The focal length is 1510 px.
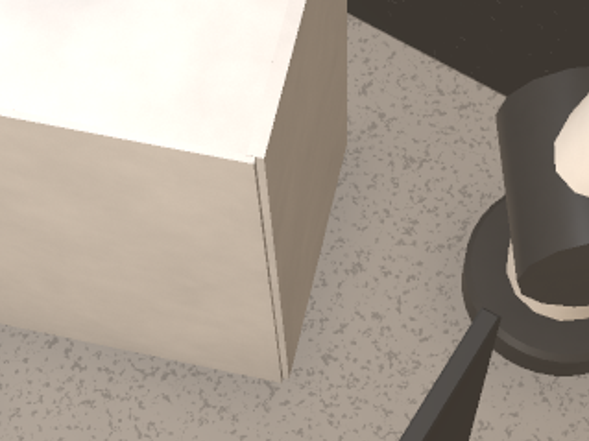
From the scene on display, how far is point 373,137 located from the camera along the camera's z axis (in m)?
1.064

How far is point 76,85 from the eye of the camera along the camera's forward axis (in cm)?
72.2

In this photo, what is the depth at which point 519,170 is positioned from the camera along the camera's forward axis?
2.817 ft

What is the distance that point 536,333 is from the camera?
0.962 meters

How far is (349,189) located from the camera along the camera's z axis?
1.048 metres

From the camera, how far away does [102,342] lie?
100.0 cm

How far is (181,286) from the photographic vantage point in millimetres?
870

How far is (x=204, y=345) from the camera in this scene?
958mm

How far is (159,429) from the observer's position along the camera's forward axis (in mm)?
980
